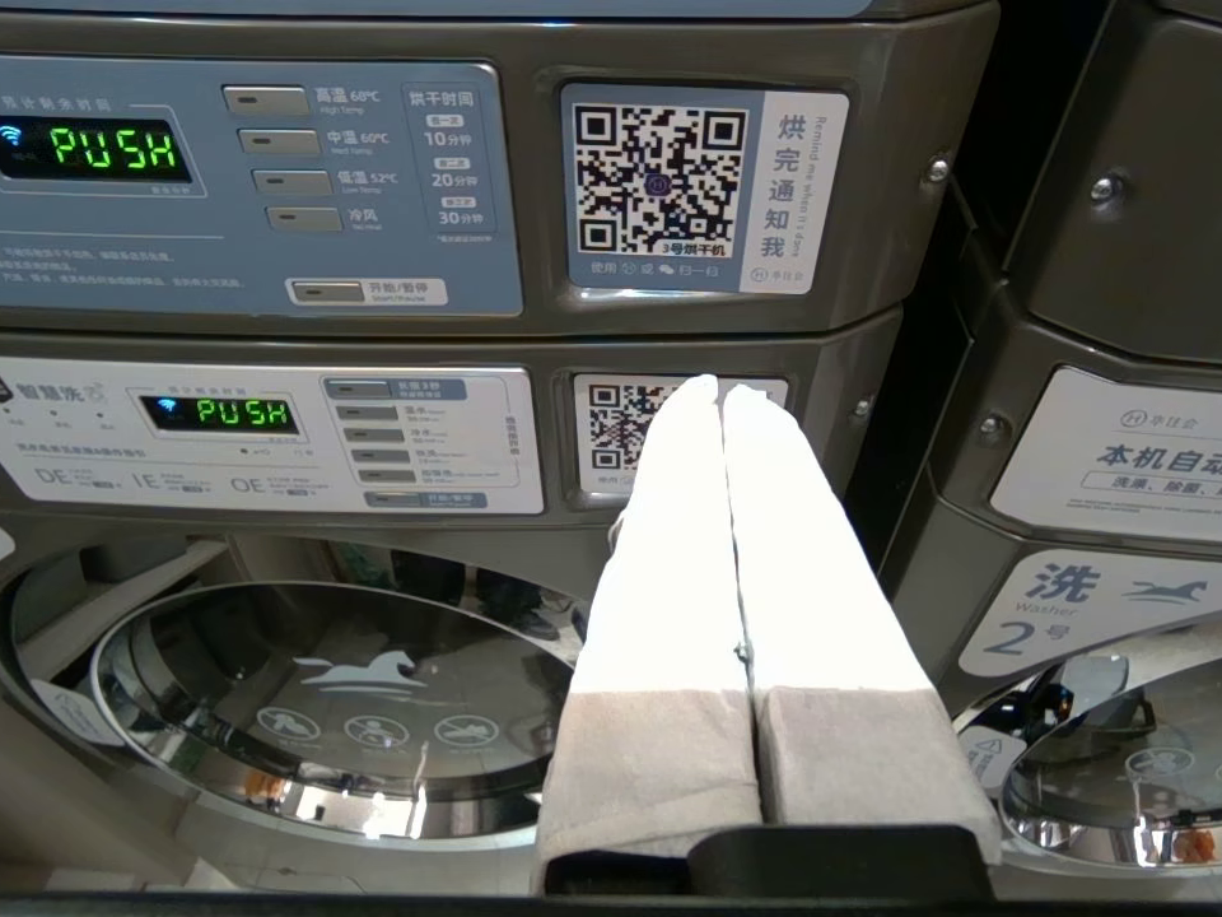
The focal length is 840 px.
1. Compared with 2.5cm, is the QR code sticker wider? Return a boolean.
true
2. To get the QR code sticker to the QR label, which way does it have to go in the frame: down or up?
down
